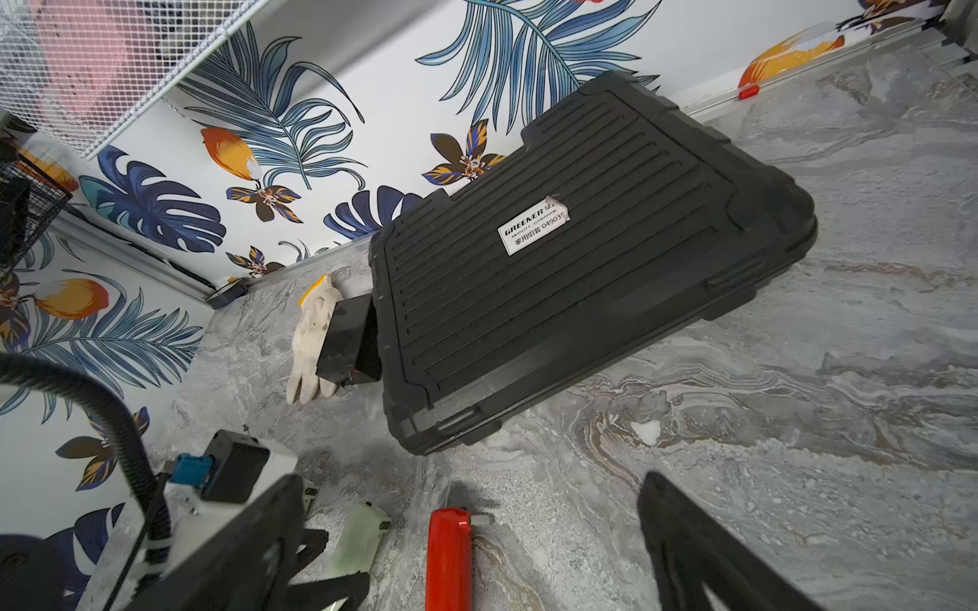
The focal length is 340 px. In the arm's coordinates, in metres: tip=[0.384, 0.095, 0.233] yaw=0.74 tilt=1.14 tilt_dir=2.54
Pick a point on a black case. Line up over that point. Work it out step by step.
Black case: at (690, 221)
Where the gripper would land: (605, 536)
Gap right in the picture ≈ 0.114 m
Gap up in the picture ≈ 0.183 m
Picture right, in the arm's axes = (cos(yaw), sin(yaw)) = (cos(0.74), sin(0.74)) = (0.738, 0.674)
Picture up, in the arm's axes = (-sin(yaw), cos(yaw)) = (-0.674, 0.738)
Move = gap right * picture right + gap up * picture up = 0.114 * (0.738, 0.674) + 0.183 * (-0.674, 0.738) = (-0.039, 0.212) m
New position = tip + move = (0.384, 0.095) + (-0.039, 0.212) = (0.345, 0.307) m
Length of the move = sqrt((-0.039)^2 + 0.212^2) = 0.216 m
Lined up to begin with (within 0.02 m)? 0.216 >= 0.02, so no
